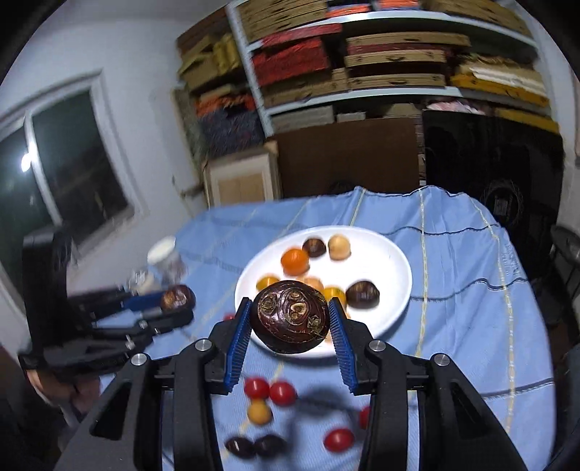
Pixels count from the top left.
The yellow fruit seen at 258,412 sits 181 mm from the camera.
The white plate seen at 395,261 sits 311 mm from the camera.
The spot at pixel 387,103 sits 980 mm from the camera.
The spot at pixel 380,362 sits 65 mm from the camera.
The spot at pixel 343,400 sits 192 mm from the camera.
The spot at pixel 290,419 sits 187 mm from the camera.
